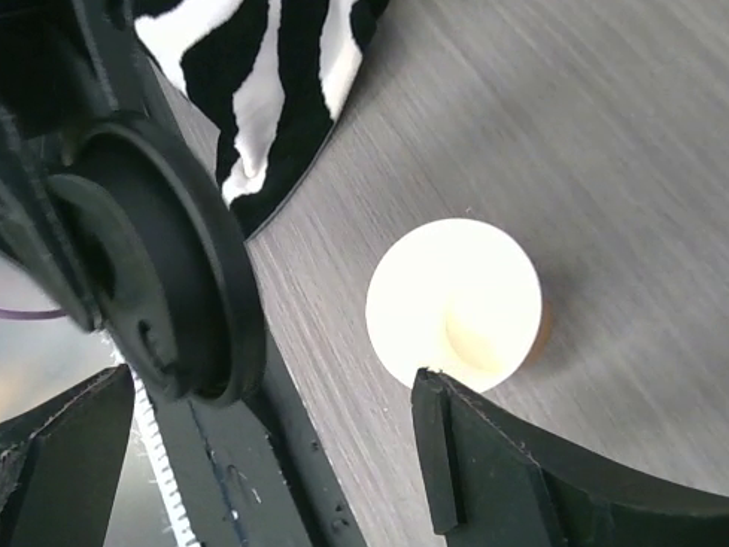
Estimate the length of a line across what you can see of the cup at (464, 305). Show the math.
Actual size ≈ 8.7 cm
Edge pixels: (367, 305), (543, 305)
Size in the image = 543 - 367 = 176 px
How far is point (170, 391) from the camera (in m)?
0.16
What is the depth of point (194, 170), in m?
0.14
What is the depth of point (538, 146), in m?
0.36
